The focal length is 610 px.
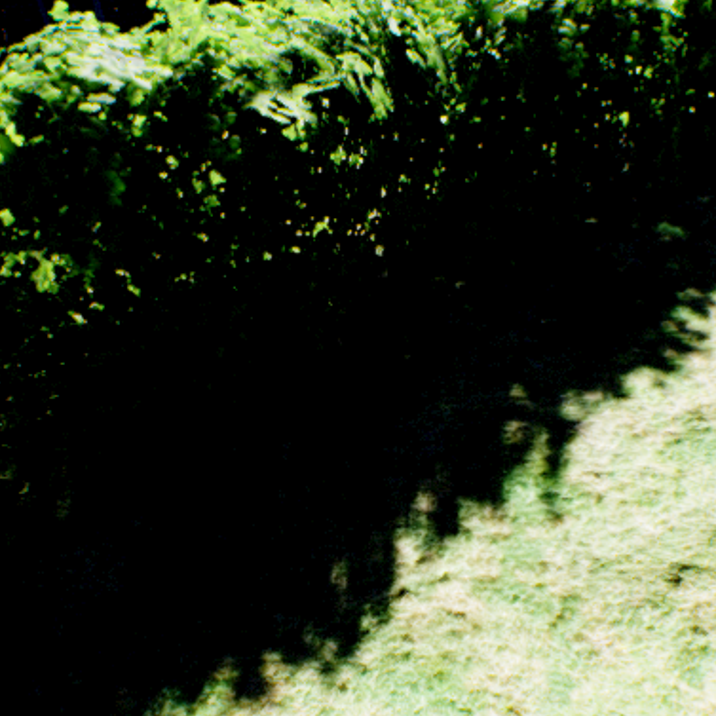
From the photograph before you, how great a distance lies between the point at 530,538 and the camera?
3.70m

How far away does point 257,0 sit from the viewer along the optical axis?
1353cm

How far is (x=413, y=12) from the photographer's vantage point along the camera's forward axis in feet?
14.6

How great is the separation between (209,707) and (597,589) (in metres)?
2.26

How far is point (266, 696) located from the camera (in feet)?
9.66

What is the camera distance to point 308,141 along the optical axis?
19.6ft

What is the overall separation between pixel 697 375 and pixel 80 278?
437cm

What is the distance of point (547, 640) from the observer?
319 centimetres

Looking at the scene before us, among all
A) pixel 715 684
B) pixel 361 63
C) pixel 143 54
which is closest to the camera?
pixel 715 684

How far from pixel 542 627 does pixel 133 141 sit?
3638 millimetres

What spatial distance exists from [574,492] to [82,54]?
3762 mm

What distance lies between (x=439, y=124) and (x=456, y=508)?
2.78 metres

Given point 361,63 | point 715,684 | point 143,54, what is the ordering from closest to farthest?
point 715,684 → point 143,54 → point 361,63

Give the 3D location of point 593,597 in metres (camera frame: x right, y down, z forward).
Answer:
(1.37, 1.41, 3.37)

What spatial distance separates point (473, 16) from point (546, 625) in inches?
162

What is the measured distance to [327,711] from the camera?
288cm

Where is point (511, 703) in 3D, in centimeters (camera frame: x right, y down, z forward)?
(80, 179, 291)

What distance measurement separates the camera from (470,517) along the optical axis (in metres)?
3.83

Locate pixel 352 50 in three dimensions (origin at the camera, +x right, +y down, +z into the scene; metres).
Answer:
(-0.03, -1.90, 4.16)

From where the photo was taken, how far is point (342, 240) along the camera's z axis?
16.4ft

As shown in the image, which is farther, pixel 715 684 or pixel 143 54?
pixel 143 54
